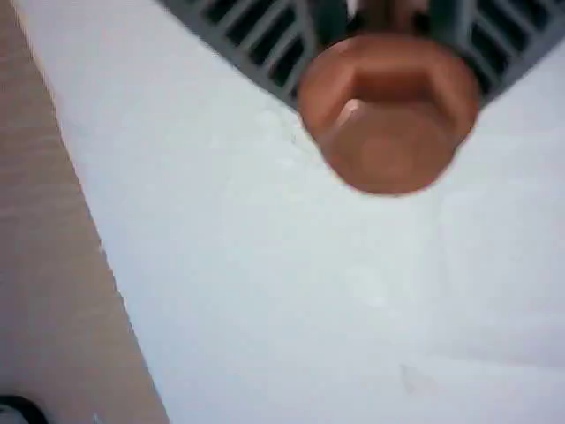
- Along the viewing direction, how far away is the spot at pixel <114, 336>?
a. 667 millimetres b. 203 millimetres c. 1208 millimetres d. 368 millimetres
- b.
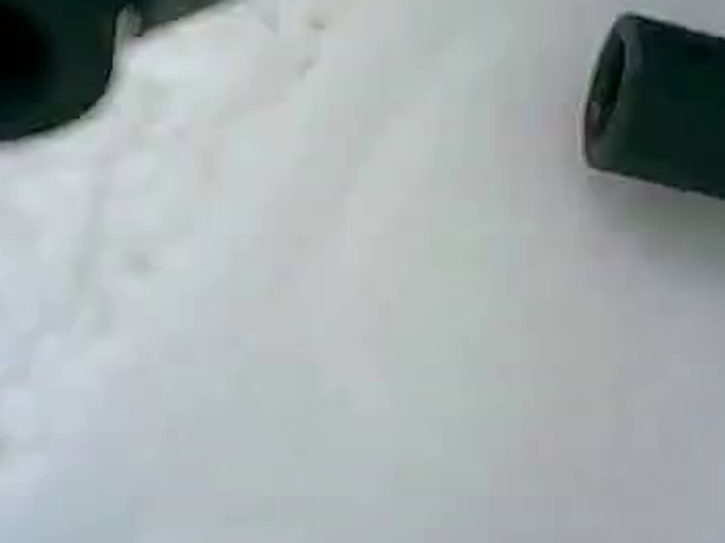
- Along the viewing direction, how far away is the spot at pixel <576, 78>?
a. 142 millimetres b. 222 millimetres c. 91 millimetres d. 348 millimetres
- b.
